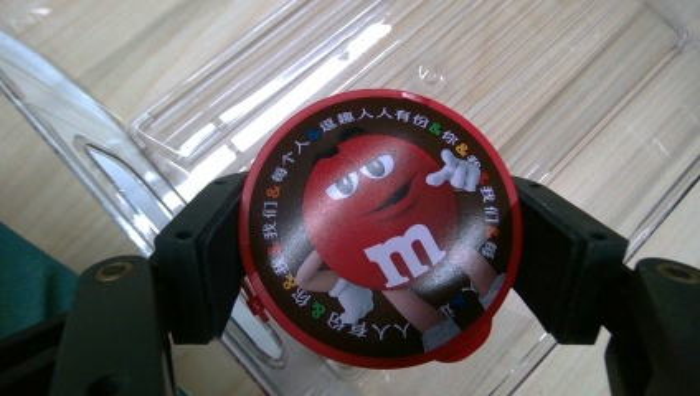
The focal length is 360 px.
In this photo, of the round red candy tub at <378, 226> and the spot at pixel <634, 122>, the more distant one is the spot at pixel <634, 122>.
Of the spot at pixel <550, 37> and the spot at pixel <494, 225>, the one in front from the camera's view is the spot at pixel <494, 225>.
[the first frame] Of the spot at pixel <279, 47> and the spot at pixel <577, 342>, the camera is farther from the spot at pixel <279, 47>.
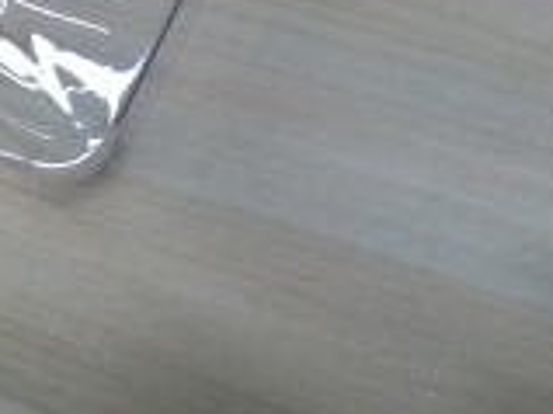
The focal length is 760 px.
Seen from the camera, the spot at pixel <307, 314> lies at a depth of 13 cm.
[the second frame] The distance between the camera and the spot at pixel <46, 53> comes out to 15 cm.
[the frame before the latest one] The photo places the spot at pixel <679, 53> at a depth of 19 cm.
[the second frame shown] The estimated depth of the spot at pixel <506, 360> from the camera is 12 cm.
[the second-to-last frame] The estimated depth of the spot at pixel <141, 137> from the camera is 16 cm.
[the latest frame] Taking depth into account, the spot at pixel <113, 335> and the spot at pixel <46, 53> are 6 cm apart.
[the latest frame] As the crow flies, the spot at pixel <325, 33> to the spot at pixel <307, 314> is 5 cm.
